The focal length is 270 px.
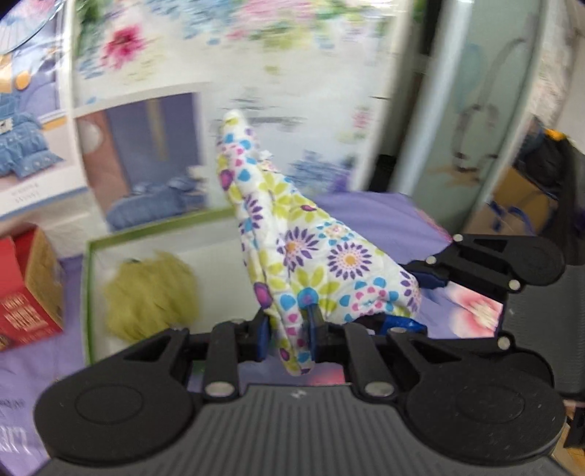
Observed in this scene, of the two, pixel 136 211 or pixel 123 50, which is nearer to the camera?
pixel 123 50

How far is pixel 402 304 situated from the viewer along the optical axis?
0.161 metres

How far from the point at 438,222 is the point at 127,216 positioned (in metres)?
1.029

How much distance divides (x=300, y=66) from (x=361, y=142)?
211mm

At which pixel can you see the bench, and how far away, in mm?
(377, 220), 537 mm

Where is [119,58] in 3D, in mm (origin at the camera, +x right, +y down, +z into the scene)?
(-215, -219, 212)

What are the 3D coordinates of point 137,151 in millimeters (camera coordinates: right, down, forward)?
(-212, -120, 294)

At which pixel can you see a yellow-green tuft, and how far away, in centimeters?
[154,290], 25.2 centimeters

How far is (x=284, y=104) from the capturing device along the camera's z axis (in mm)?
369

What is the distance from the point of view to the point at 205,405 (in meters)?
0.053

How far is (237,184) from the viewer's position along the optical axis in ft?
0.431

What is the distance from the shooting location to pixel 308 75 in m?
0.350

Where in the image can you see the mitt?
(293, 248)

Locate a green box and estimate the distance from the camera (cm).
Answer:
(87, 293), 26.8 cm

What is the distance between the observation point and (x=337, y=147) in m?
0.473

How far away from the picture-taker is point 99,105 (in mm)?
222

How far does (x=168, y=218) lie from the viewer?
0.394 meters

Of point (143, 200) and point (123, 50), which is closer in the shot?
point (123, 50)

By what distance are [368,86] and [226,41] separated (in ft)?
0.856

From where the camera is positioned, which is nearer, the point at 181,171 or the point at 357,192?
the point at 181,171

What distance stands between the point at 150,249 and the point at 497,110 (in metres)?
1.127
